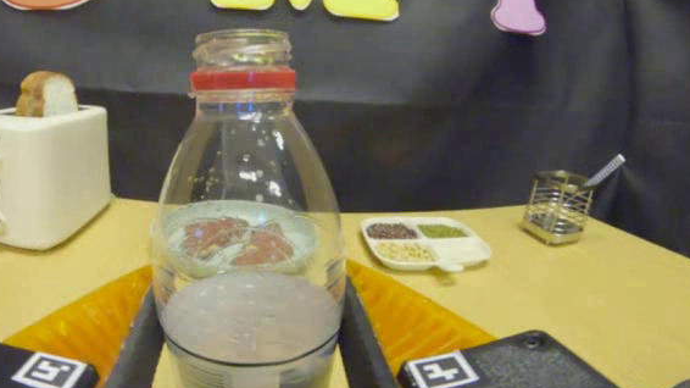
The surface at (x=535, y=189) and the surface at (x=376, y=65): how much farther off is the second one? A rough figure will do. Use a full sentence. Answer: The depth of the surface at (x=376, y=65) exceeds that of the surface at (x=535, y=189) by 8cm.
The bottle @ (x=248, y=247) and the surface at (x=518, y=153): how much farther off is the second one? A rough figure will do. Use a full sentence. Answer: The depth of the surface at (x=518, y=153) exceeds that of the bottle @ (x=248, y=247) by 69cm.
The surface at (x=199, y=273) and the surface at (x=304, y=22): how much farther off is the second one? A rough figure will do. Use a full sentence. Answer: The depth of the surface at (x=304, y=22) exceeds that of the surface at (x=199, y=273) by 49cm.
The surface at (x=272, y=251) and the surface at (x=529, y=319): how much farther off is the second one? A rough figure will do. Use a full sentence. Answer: The depth of the surface at (x=529, y=319) exceeds that of the surface at (x=272, y=251) by 22cm.
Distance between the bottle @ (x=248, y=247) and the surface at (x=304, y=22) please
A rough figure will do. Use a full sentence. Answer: Going straight from the bottle @ (x=248, y=247) to the surface at (x=304, y=22) covers 59cm.
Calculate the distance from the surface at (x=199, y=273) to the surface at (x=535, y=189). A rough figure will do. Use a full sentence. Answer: The estimated distance from the surface at (x=535, y=189) to the surface at (x=199, y=273) is 57cm.
